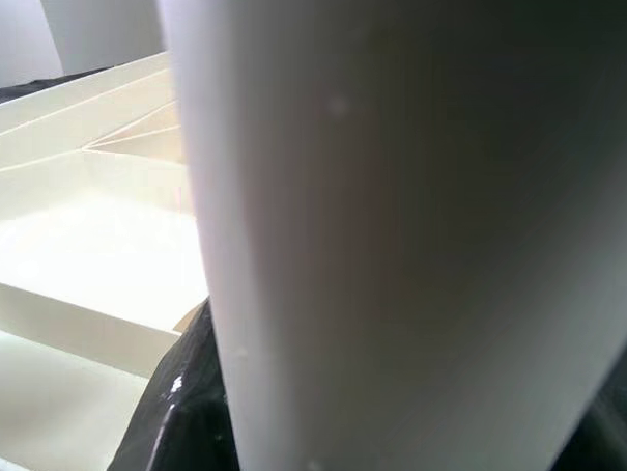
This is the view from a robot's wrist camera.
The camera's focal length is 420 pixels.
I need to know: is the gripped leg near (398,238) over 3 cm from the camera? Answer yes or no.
Yes

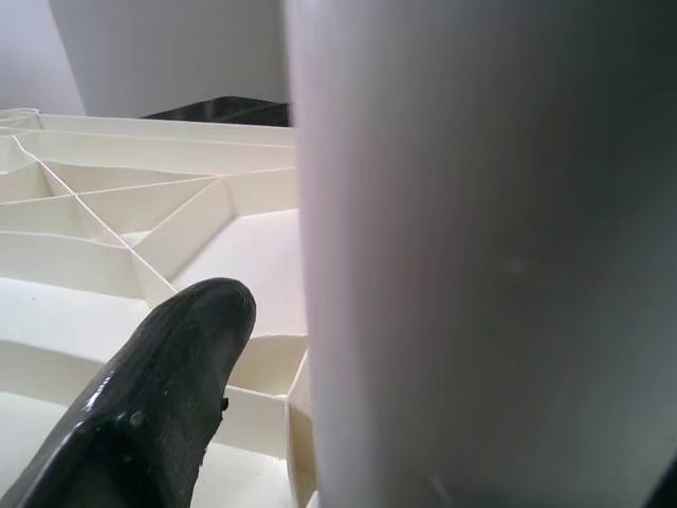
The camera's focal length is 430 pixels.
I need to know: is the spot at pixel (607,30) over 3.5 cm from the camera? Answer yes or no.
Yes

